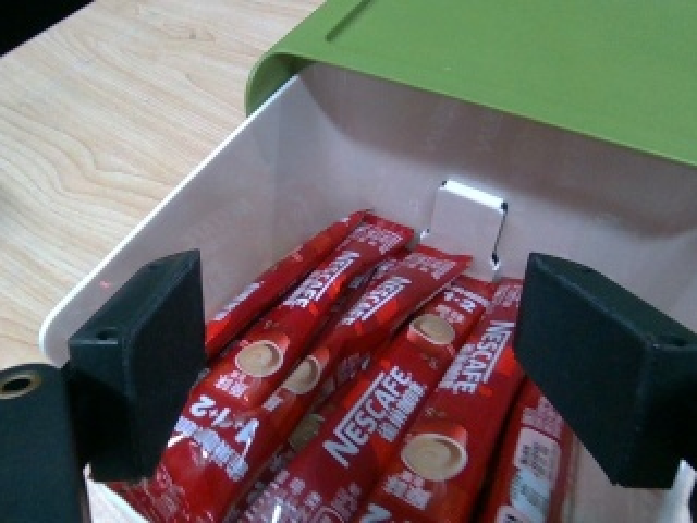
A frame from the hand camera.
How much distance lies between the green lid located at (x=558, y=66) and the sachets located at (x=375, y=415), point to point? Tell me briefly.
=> Around 11.6 centimeters, point to point.
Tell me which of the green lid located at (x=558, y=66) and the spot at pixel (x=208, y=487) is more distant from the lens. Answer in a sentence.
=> My answer is the green lid located at (x=558, y=66).
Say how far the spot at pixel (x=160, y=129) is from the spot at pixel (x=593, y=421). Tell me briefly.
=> Best guess: 32.6 centimeters.
